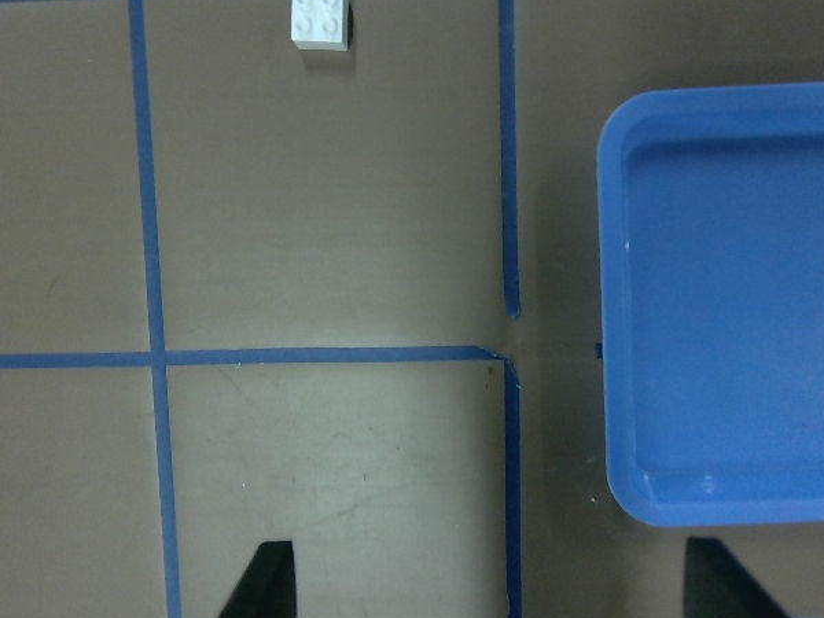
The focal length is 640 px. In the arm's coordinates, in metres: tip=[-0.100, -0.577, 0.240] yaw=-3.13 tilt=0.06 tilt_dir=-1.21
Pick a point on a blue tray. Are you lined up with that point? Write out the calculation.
Blue tray: at (739, 191)
Where the gripper would land: (473, 380)
Offset right in the image ≈ 0.173 m
Offset up in the image ≈ 0.122 m
Image right, in the arm's axes = (cos(yaw), sin(yaw)) = (cos(-3.13), sin(-3.13)) = (-1.000, -0.012)
Image up, in the arm's axes = (-sin(yaw), cos(yaw)) = (0.012, -1.000)
Move = offset right * image right + offset up * image up = 0.173 * (-1.000, -0.012) + 0.122 * (0.012, -1.000) = (-0.172, -0.124) m
Target = tip + move = (-0.100, -0.577) + (-0.172, -0.124) = (-0.272, -0.701) m
Length of the move = sqrt((-0.172)^2 + (-0.124)^2) = 0.212 m
Lined up (within 0.02 m)? 0.212 >= 0.02, so no
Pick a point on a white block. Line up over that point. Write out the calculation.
White block: at (319, 17)
Where the gripper would land: (473, 380)
Offset right in the image ≈ -0.092 m
Offset up in the image ≈ 0.232 m
Image right, in the arm's axes = (cos(yaw), sin(yaw)) = (cos(-3.13), sin(-3.13)) = (-1.000, -0.012)
Image up, in the arm's axes = (-sin(yaw), cos(yaw)) = (0.012, -1.000)
Move = offset right * image right + offset up * image up = -0.092 * (-1.000, -0.012) + 0.232 * (0.012, -1.000) = (0.095, -0.231) m
Target = tip + move = (-0.100, -0.577) + (0.095, -0.231) = (-0.005, -0.808) m
Length of the move = sqrt(0.095^2 + (-0.231)^2) = 0.250 m
Lined up before the move (within 0.02 m)? 0.250 >= 0.02, so no
